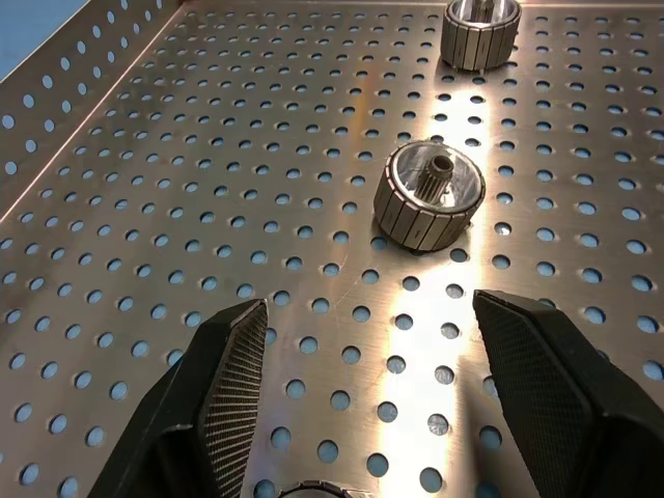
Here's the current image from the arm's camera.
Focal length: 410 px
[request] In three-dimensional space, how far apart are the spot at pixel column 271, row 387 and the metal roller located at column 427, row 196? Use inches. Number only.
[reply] 3.3
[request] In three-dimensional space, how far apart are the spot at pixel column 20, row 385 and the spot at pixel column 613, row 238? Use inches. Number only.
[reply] 8.8
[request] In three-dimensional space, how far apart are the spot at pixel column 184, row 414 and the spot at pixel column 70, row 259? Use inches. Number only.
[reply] 5.8
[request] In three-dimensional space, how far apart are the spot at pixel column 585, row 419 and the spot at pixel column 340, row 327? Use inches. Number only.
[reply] 3.5
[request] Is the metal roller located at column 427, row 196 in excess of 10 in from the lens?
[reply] No.
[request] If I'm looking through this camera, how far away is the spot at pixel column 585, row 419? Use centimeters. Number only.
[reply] 6.1
